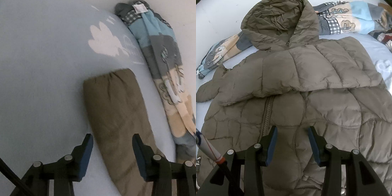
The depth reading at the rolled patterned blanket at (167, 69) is 325 mm.
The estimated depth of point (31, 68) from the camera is 103 mm.
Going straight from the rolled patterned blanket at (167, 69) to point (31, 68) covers 395 mm.
